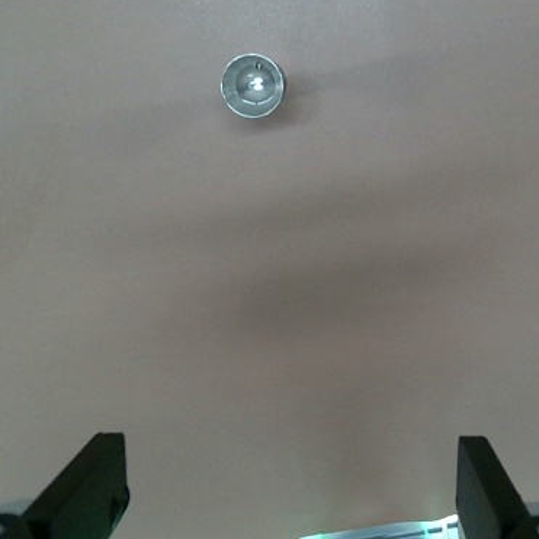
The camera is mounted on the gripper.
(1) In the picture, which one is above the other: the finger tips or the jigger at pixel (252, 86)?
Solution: the jigger at pixel (252, 86)
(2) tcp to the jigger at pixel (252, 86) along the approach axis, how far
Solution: 380 millimetres
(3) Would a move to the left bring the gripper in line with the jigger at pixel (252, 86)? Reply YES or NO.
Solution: YES
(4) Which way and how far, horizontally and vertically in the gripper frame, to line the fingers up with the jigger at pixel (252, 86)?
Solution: left 64 millimetres, up 166 millimetres
